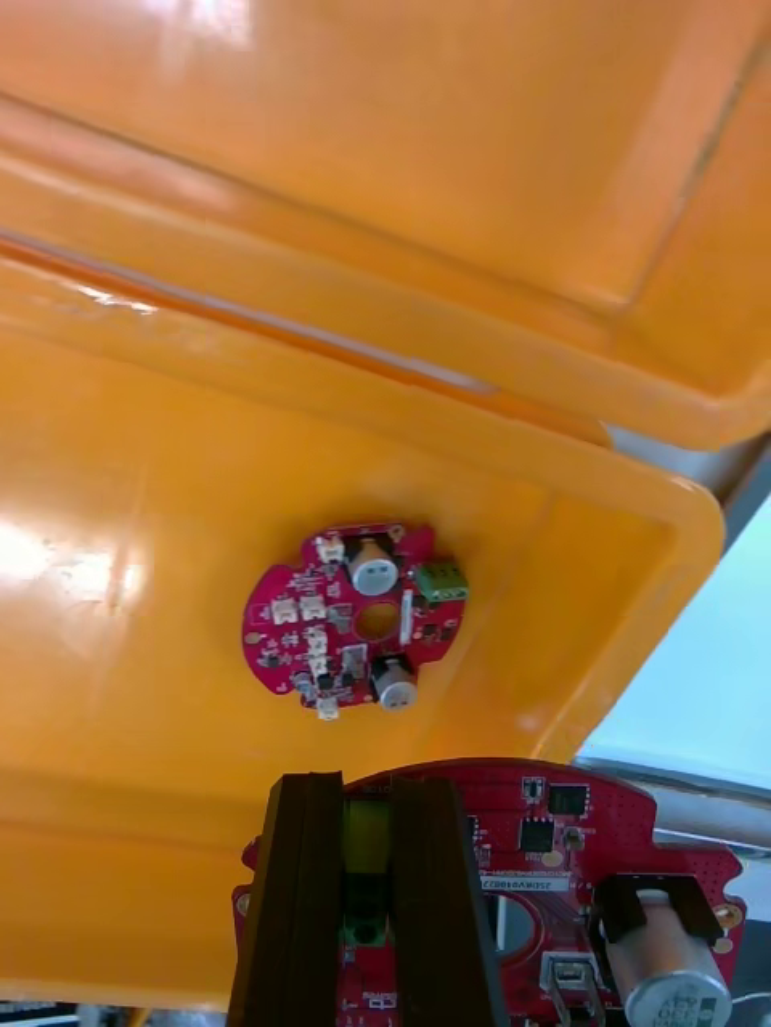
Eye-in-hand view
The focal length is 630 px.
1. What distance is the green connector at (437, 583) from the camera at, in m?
0.240 m
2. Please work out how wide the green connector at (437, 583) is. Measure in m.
0.018 m
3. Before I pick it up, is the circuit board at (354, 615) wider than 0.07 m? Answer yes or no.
yes
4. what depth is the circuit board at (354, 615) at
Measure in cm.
24.8 cm
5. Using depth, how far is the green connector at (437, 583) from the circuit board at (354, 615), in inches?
1.4 in
